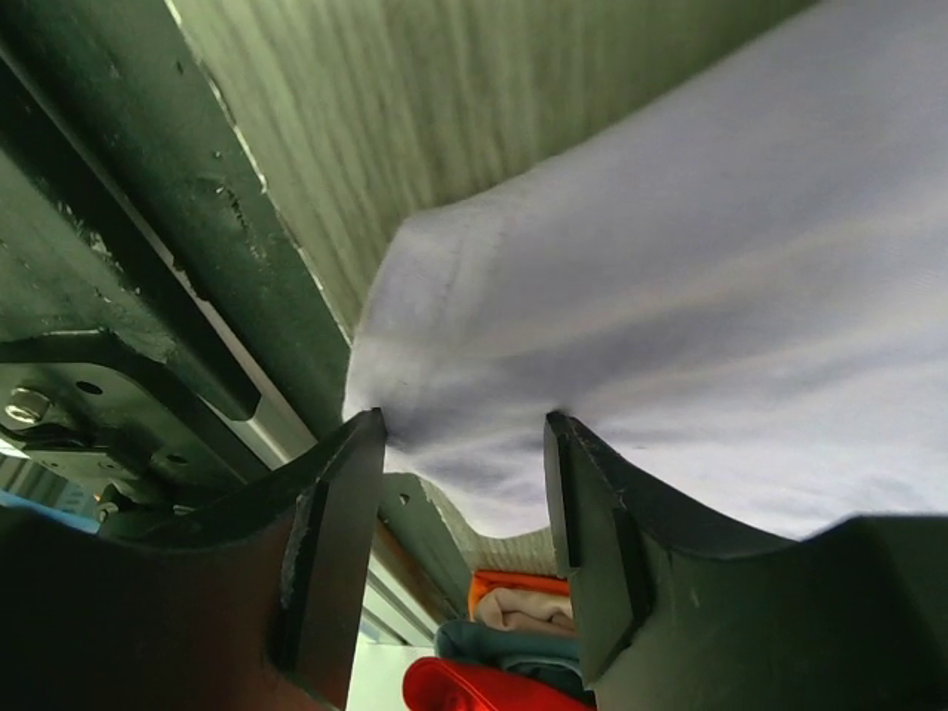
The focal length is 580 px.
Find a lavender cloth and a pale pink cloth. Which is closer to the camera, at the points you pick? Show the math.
Lavender cloth: pixel (713, 282), depth: about 10.4 cm
Pale pink cloth: pixel (514, 611), depth: about 26.6 cm
Depths: 10.4 < 26.6
Closer: lavender cloth
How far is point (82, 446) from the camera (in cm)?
18.8
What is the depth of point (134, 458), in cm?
19.1
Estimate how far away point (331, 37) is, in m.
0.077
